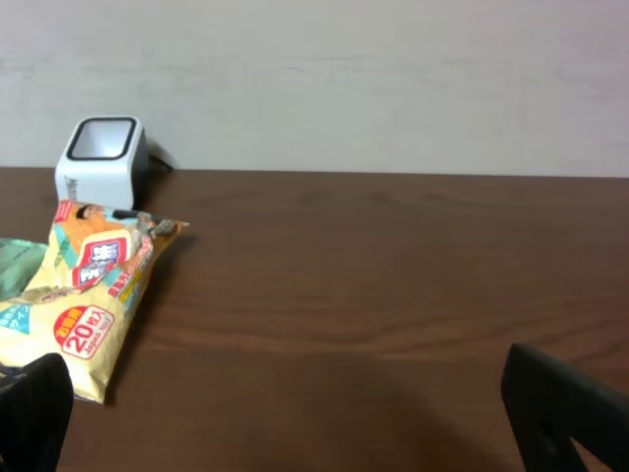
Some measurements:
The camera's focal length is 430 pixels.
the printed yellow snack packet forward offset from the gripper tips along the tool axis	7 inches.
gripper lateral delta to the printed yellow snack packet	6 inches left.
